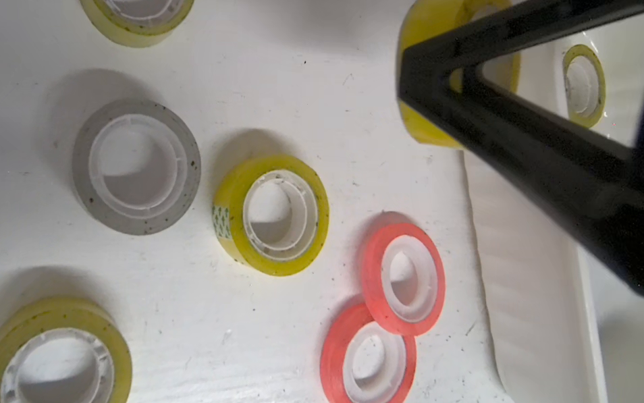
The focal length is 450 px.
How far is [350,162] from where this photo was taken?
22.9 cm

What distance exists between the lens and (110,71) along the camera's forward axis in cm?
16.4

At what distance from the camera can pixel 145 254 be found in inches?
6.85

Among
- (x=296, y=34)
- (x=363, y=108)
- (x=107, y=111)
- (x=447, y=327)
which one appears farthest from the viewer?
(x=447, y=327)

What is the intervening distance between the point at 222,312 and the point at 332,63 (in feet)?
0.396

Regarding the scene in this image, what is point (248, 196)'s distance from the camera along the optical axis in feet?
0.596

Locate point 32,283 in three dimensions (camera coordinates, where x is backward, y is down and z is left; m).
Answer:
(-0.151, 0.028, 0.105)

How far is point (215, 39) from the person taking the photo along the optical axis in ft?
0.614

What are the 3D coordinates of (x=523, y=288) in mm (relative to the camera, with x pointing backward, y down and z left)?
(-251, 40, -99)

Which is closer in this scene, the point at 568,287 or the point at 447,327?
the point at 568,287

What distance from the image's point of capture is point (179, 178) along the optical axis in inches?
6.46

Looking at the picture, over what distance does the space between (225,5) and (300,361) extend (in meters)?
0.155

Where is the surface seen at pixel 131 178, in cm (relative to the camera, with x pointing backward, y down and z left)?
(-17.0, -0.9, 7.6)

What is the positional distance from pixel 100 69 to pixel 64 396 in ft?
0.376

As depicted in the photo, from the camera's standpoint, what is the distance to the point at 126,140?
16.8 centimetres

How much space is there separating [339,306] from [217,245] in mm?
71

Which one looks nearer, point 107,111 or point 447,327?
point 107,111

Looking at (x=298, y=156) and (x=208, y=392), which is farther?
(x=298, y=156)

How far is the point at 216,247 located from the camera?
7.54 inches

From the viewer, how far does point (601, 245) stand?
83mm

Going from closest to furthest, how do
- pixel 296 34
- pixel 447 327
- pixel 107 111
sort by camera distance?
pixel 107 111 → pixel 296 34 → pixel 447 327

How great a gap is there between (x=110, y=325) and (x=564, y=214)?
0.137m

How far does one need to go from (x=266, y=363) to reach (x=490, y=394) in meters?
0.154
